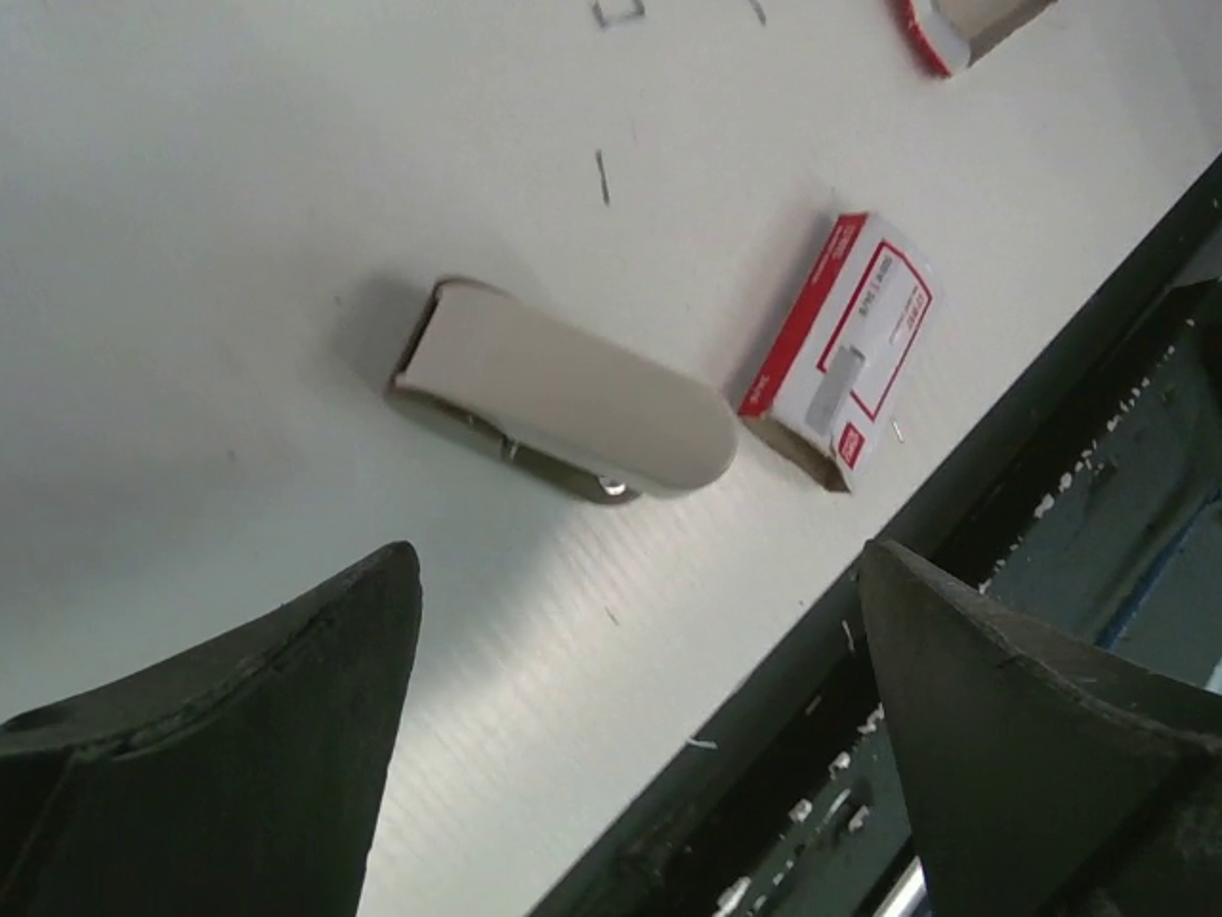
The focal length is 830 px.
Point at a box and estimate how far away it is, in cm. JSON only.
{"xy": [816, 405], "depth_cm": 21.1}
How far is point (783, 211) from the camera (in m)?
0.23
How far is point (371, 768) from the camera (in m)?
0.12
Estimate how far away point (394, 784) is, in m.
0.17
